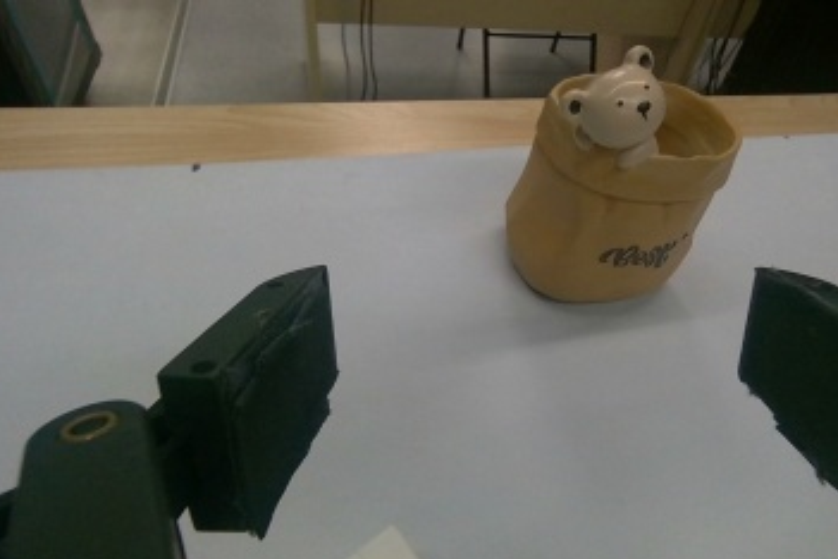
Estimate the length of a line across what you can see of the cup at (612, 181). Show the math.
Real size ≈ 7.5 cm
Edge pixels: (535, 139), (696, 227)
Size in pixels = √((696 − 535)² + (227 − 139)²) = 183 px
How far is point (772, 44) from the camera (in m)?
1.232
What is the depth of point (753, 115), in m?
0.454
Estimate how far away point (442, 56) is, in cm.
205.7
